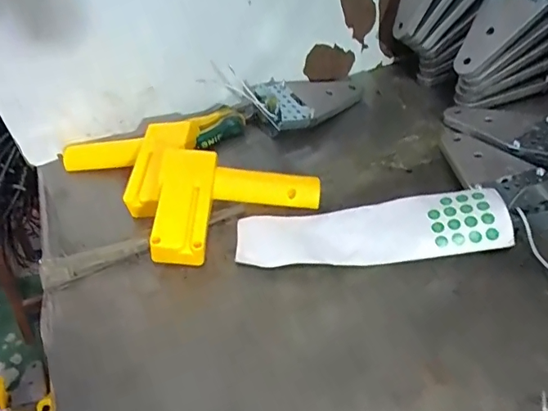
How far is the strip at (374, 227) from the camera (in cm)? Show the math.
Opposite edges: (236, 250), (511, 216)
Actual size ≈ 23.4 cm
Apparent size = √((511 − 236)² + (250 − 216)²) = 277 px
Focal length ≈ 470 px
Distance = focal length × actual size ÷ apparent size = 470 × 23.4 ÷ 277 = 39.7 cm
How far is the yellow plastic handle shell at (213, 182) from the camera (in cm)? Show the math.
Opposite edges: (157, 207), (319, 207)
Actual size ≈ 14.1 cm
Apparent size = 319 − 157 = 162 px
Distance = focal length × actual size ÷ apparent size = 470 × 14.1 ÷ 162 = 40.9 cm
